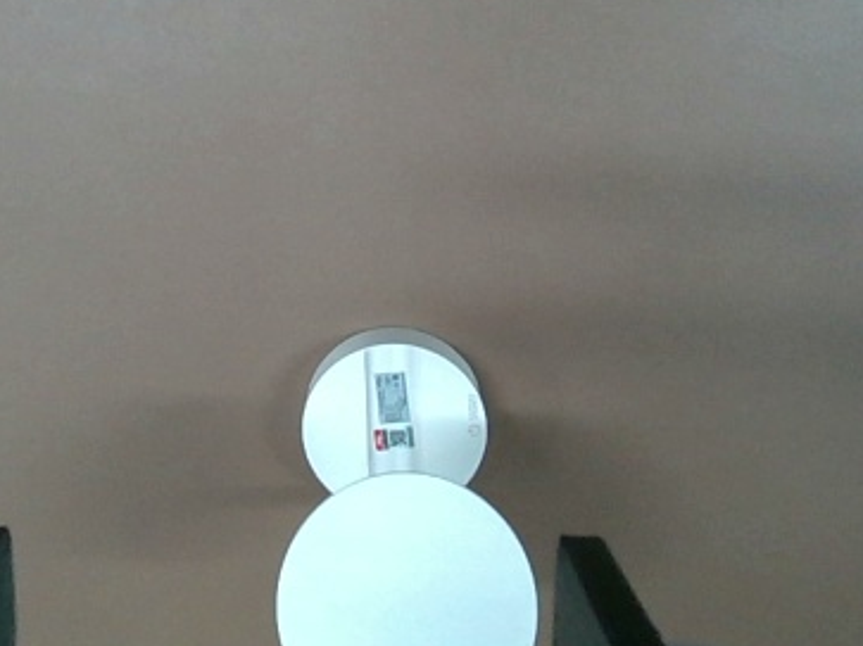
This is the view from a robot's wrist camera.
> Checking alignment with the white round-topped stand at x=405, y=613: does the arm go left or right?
Right.
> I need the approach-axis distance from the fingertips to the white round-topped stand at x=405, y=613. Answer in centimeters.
Around 23.8 centimeters.
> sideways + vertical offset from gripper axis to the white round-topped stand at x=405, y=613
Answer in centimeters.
3.8 centimeters right and 12.7 centimeters down.
